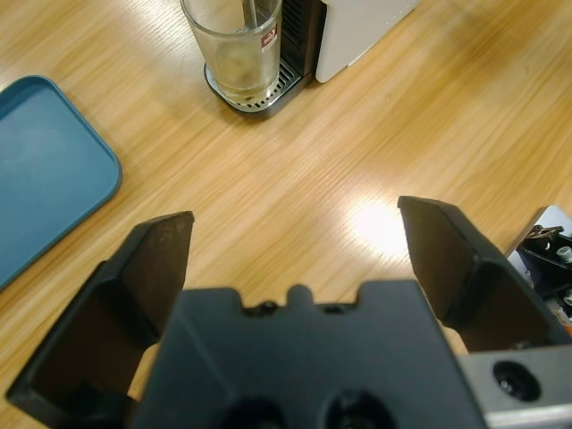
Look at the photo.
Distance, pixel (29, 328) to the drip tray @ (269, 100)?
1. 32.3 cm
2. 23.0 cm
1. 32.3 cm
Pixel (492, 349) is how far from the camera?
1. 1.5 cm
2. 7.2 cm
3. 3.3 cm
2. 7.2 cm
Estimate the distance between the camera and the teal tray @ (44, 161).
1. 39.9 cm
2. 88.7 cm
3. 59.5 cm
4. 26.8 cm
4. 26.8 cm
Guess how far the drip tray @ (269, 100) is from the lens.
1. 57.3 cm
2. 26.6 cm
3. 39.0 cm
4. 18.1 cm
2. 26.6 cm
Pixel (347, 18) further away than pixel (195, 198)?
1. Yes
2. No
2. No
